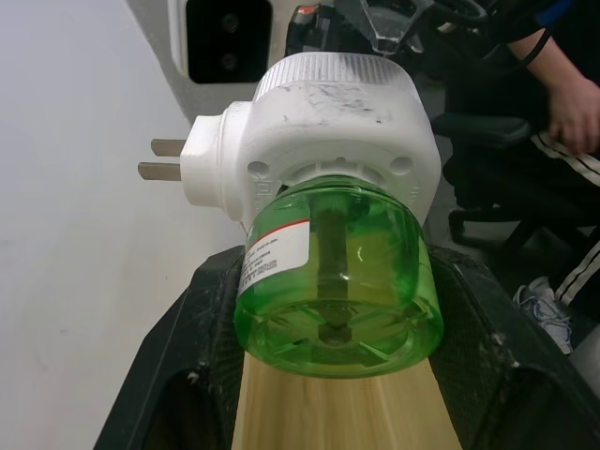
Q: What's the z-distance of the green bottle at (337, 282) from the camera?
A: About 6.4 centimeters.
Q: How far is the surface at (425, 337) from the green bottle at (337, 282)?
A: I get 2.3 centimeters.
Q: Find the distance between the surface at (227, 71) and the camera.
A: It's roughly 15.6 centimeters from the lens.
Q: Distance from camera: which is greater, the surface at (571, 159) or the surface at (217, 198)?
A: The surface at (571, 159) is deeper.
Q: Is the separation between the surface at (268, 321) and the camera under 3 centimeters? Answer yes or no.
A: No.
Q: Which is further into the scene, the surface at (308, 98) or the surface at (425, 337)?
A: I'd go with the surface at (308, 98).
